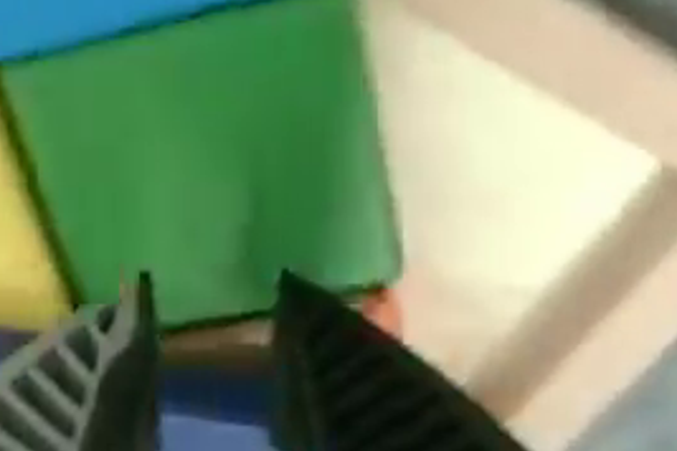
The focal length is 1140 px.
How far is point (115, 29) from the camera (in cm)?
11.9
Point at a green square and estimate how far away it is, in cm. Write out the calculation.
Position in the image: (206, 150)
Endpoints: (47, 209), (377, 128)
Span in pixels = √((377 − 47)² + (209 − 128)²) = 340 px
Physical span ≈ 3.8 cm
Depth = focal length × physical span / span in pixels = 1140 × 3.8 / 340 = 12.7 cm
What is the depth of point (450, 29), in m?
0.12
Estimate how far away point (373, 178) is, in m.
0.13
